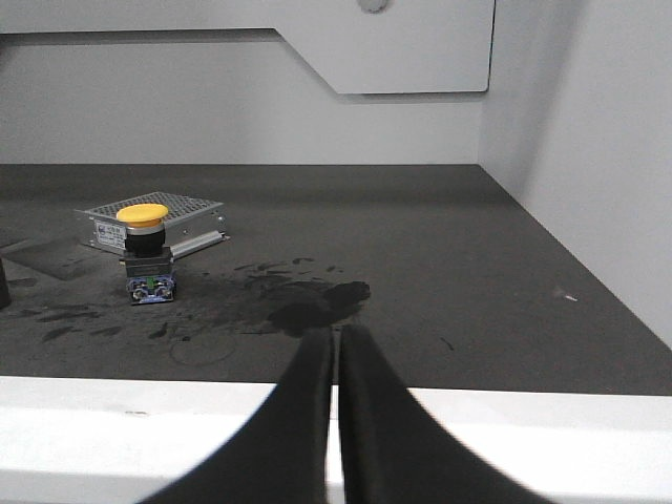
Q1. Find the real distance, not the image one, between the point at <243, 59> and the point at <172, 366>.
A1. Around 72.7 centimetres

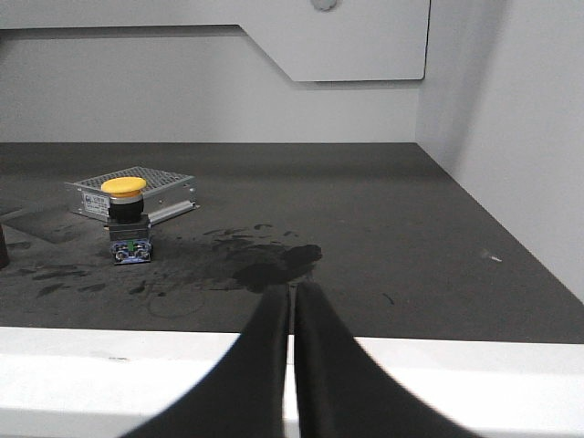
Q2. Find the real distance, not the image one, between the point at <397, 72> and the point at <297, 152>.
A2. Around 26.0 centimetres

